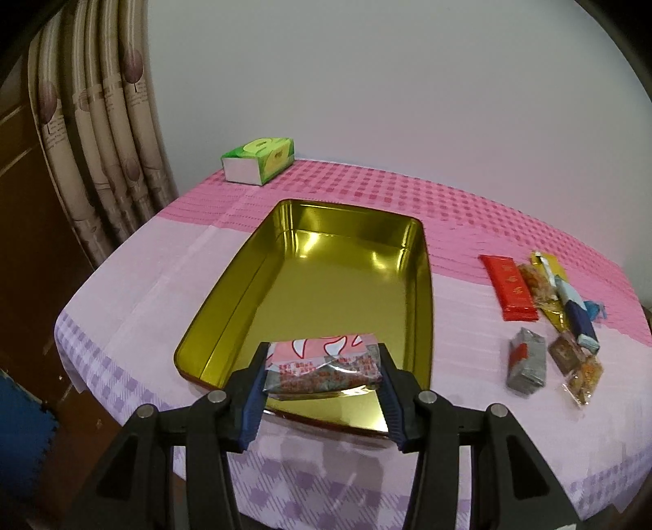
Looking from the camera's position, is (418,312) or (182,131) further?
(182,131)

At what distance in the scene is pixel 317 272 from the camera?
0.923 ft

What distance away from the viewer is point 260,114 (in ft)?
1.628

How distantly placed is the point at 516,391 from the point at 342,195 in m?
0.383

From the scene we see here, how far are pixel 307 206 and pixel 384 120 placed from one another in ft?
0.999

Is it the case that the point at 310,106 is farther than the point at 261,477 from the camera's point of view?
Yes

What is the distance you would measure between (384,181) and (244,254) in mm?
346

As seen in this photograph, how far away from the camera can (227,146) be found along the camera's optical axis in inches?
23.19

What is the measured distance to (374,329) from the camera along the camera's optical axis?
9.03 inches

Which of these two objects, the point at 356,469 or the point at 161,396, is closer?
the point at 356,469

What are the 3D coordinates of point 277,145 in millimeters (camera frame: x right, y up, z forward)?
(-88, 274, 447)

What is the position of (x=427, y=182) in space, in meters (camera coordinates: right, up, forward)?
(0.225, 0.208, 0.468)

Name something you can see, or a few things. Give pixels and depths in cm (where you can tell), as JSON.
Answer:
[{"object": "open gold-lined tin", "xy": [245, 285], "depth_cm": 24.7}, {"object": "green tissue box", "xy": [259, 160], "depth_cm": 40.6}, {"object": "curtain", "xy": [94, 135]}]

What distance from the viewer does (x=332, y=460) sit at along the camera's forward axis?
0.487 feet

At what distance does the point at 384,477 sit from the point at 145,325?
27.4 centimetres

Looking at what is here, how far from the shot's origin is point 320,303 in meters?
0.251

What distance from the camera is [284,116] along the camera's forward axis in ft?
1.591

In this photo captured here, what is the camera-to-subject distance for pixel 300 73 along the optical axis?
397 mm
